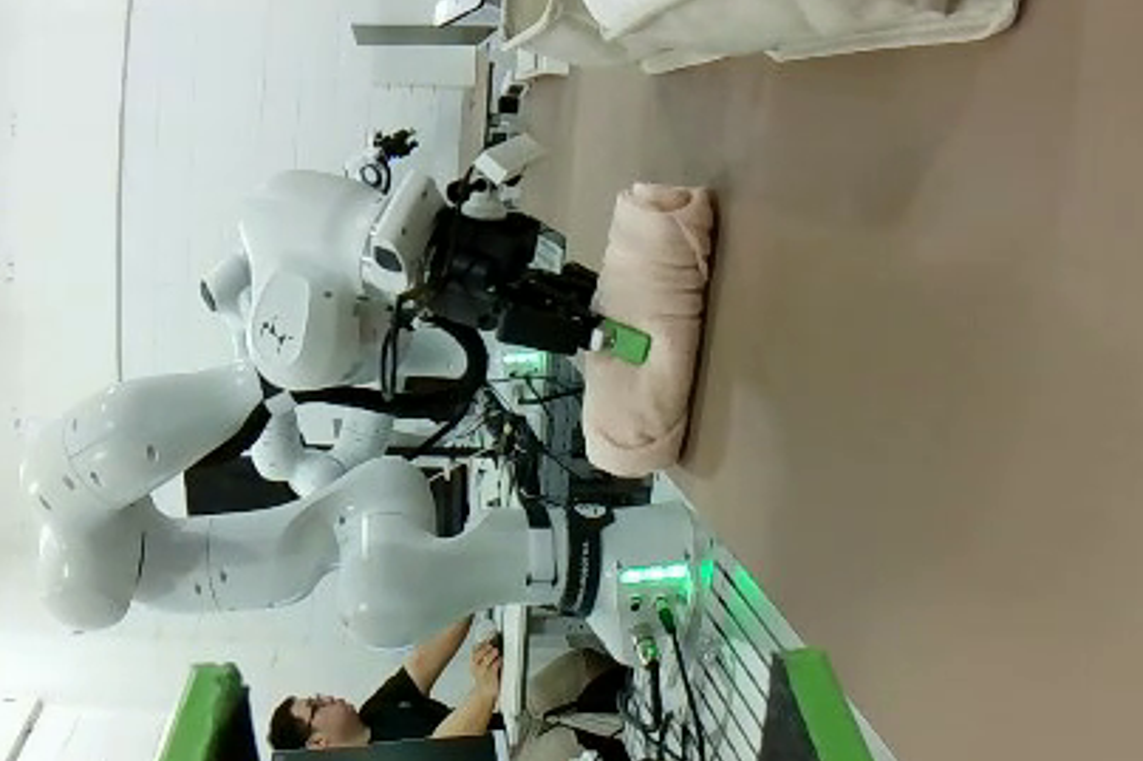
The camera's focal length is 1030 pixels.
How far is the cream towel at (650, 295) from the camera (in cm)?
77.9
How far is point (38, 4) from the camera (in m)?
4.25
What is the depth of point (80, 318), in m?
4.69
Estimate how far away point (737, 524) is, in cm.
66.5
